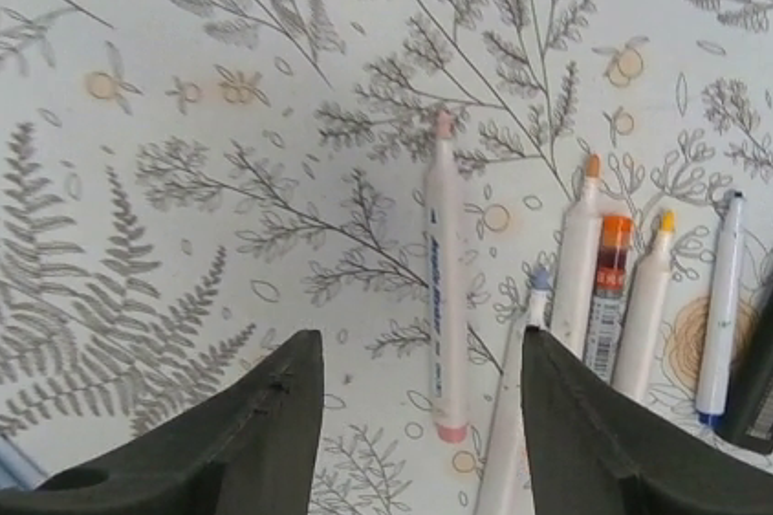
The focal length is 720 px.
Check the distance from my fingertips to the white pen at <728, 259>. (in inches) about 5.9 inches
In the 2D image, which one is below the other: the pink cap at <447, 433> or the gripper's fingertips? the pink cap at <447, 433>
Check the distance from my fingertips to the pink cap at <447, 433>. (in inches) about 4.7 inches
